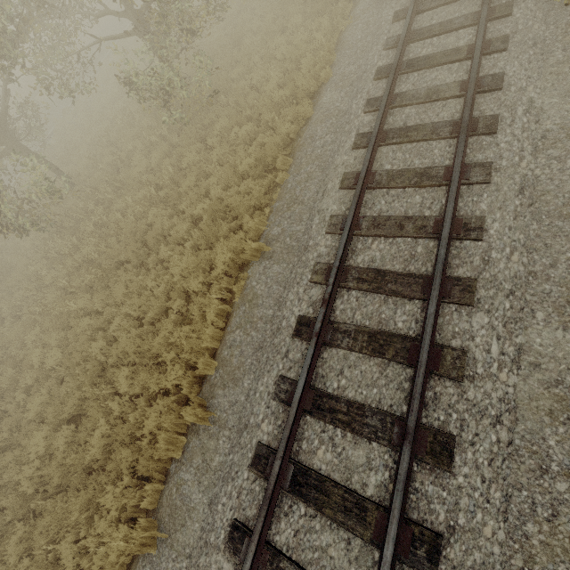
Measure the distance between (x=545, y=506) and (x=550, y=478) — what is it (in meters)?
0.28

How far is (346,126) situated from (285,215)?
8.28 feet

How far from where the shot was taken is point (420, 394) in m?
3.56

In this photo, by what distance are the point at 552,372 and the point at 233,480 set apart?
178 inches

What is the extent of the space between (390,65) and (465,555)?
28.3 feet

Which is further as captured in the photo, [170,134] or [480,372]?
[170,134]

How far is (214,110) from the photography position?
10633mm

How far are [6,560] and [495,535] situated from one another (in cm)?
929

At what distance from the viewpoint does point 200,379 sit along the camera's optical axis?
239 inches

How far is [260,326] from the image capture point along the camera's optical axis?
5.43m

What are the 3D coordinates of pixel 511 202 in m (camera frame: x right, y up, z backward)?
(3.40, 1.24, -4.28)

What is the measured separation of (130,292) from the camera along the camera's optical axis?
8.23 metres

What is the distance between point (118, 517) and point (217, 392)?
3.19 m

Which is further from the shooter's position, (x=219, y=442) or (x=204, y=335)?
(x=204, y=335)

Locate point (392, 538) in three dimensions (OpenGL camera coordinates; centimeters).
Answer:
(118, -278, -313)

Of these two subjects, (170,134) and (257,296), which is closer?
(257,296)

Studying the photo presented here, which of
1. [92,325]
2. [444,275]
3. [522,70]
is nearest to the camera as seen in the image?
[444,275]

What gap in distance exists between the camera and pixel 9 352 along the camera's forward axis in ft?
32.1

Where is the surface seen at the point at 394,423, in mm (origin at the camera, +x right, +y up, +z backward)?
(1417, -1799, -3701)

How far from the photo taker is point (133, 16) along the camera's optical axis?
9.84 metres

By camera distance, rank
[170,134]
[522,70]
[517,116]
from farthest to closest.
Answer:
[170,134] → [522,70] → [517,116]

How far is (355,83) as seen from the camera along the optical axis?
23.2 feet

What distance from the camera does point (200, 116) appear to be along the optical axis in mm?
10477
